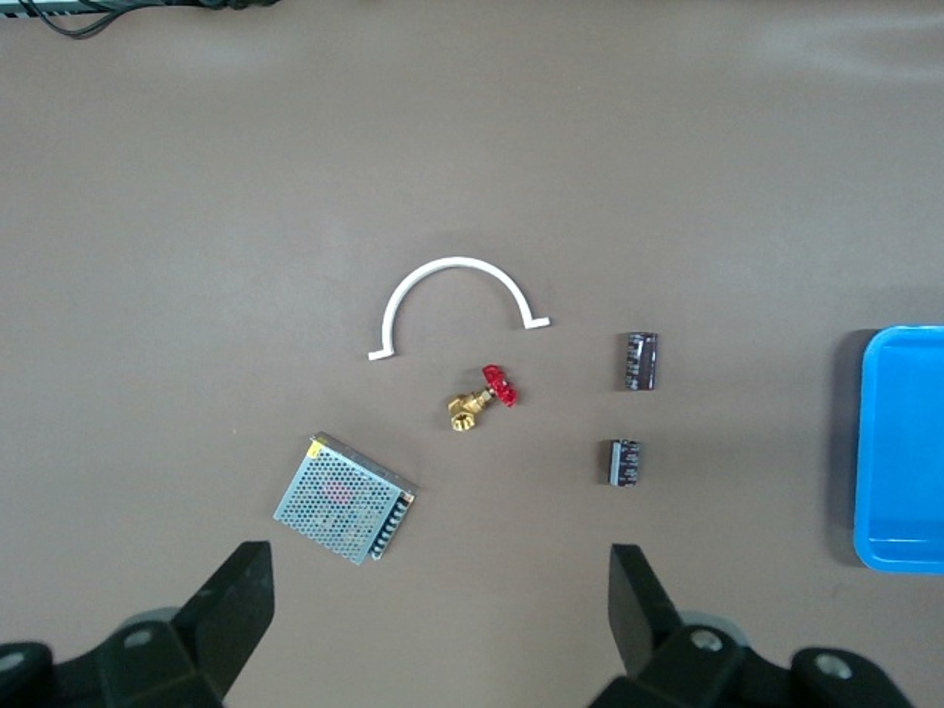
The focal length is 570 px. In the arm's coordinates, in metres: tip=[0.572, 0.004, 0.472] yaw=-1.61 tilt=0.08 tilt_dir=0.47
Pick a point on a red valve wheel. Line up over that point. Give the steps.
Red valve wheel: at (499, 384)
Where the gripper would land: (483, 409)
Offset right in the picture ≈ 0.017 m
Offset up in the picture ≈ 0.028 m
Picture right, in the arm's axes = (cos(yaw), sin(yaw)) = (cos(-1.61), sin(-1.61)) = (-0.039, -0.999)
Picture up, in the arm's axes = (-sin(yaw), cos(yaw)) = (0.999, -0.039)
Move = offset right × picture right + offset up × picture up = 0.017 × (-0.039, -0.999) + 0.028 × (0.999, -0.039) = (0.027, -0.018) m
New position = tip + move = (0.572, 0.004) + (0.027, -0.018) = (0.599, -0.014) m
Distance to move = √(0.027² + (-0.018)²) = 0.032 m
Already lined up (within 0.02 m)? 0.032 ≥ 0.02, so no
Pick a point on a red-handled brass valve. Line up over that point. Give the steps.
Red-handled brass valve: at (463, 406)
Where the gripper would land: (483, 409)
Offset right in the picture ≈ -0.021 m
Offset up in the picture ≈ 0.004 m
Picture right, in the arm's axes = (cos(yaw), sin(yaw)) = (cos(-1.61), sin(-1.61)) = (-0.039, -0.999)
Picture up, in the arm's axes = (-sin(yaw), cos(yaw)) = (0.999, -0.039)
Move = offset right × picture right + offset up × picture up = -0.021 × (-0.039, -0.999) + 0.004 × (0.999, -0.039) = (0.005, 0.021) m
New position = tip + move = (0.572, 0.004) + (0.005, 0.021) = (0.577, 0.025) m
Distance to move = √(0.005² + 0.021²) = 0.022 m
Already lined up (within 0.02 m)? 0.022 ≥ 0.02, so no
